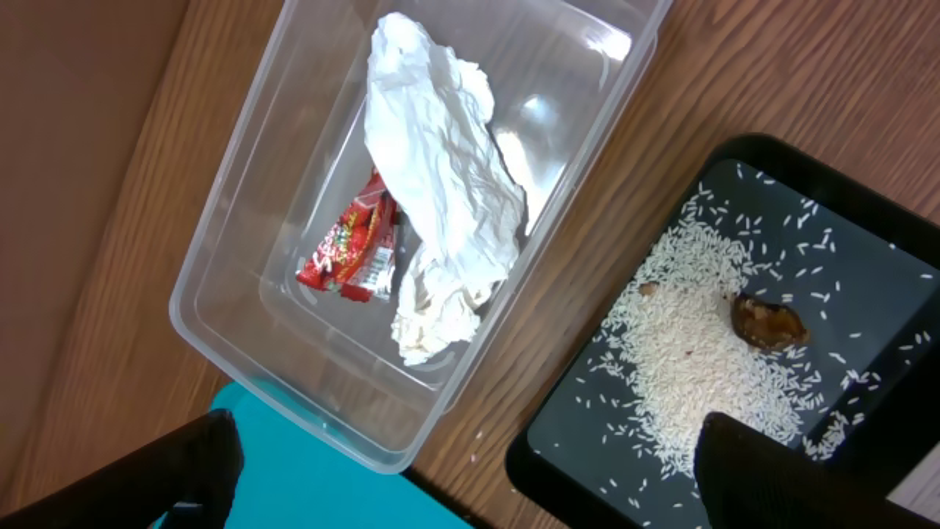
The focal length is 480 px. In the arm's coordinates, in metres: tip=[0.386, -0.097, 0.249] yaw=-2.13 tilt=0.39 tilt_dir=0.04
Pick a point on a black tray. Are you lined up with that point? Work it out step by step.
Black tray: at (889, 307)
Where the gripper would land: (549, 273)
Gap right in the image ≈ 0.208 m
Gap up in the image ≈ -0.014 m
Image right, in the arm's axes = (cos(yaw), sin(yaw)) = (cos(-2.13), sin(-2.13)) = (-0.531, -0.848)
Image up, in the arm's axes = (-sin(yaw), cos(yaw)) = (0.848, -0.531)
Move = gap right * image right + gap up * image up = 0.208 * (-0.531, -0.848) + (-0.014) * (0.848, -0.531) = (-0.122, -0.169) m
Goal = tip + move = (0.386, -0.097) + (-0.122, -0.169) = (0.264, -0.266) m
Distance to move = sqrt((-0.122)^2 + (-0.169)^2) = 0.208 m
Lined up (within 0.02 m)? 0.208 >= 0.02, so no
